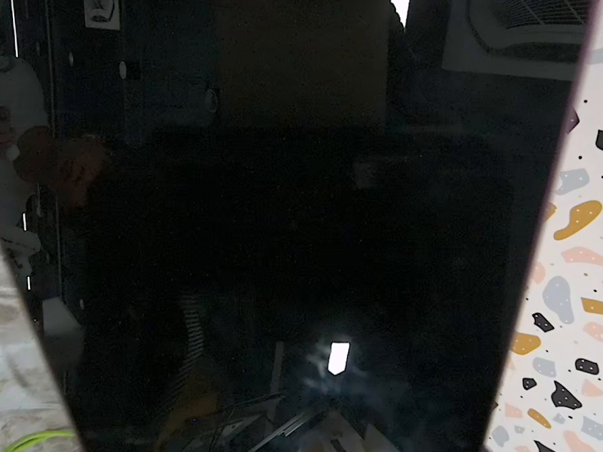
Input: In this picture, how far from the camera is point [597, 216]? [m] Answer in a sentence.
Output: The depth of point [597, 216] is 0.510 metres.
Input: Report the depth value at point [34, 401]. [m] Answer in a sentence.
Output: Point [34, 401] sits 0.251 metres from the camera.
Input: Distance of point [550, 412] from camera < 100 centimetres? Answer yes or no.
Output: Yes
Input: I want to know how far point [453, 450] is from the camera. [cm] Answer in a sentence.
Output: Point [453, 450] sits 7.5 centimetres from the camera.
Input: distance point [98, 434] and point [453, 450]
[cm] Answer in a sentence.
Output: The distance separating point [98, 434] and point [453, 450] is roughly 5.8 centimetres.
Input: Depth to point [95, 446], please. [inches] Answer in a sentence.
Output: From where the picture was taken, point [95, 446] is about 3.0 inches away.
